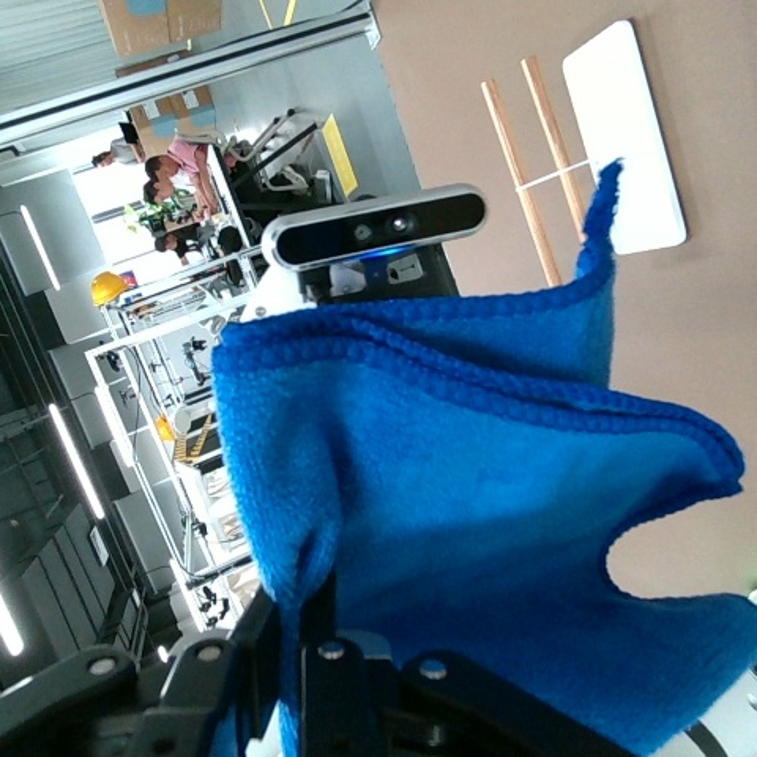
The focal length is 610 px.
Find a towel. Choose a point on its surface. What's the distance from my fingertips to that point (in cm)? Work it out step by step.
Where the fingertips would meet: pixel (295, 603), depth ≈ 16.4 cm
Towel: pixel (458, 505), depth ≈ 16.1 cm
Forward = object depth − fingertip depth = 16.1 − 16.4 = -0.3 cm
Right of the fingertips ≈ 4.3 cm
Down from the fingertips ≈ -2.7 cm
Distance = √(forward² + right² + down²) = √((-0.3)² + 4.3² + (-2.7)²) = 5.1 cm
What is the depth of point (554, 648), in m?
0.17
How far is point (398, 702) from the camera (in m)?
0.11
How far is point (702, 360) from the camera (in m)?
0.70
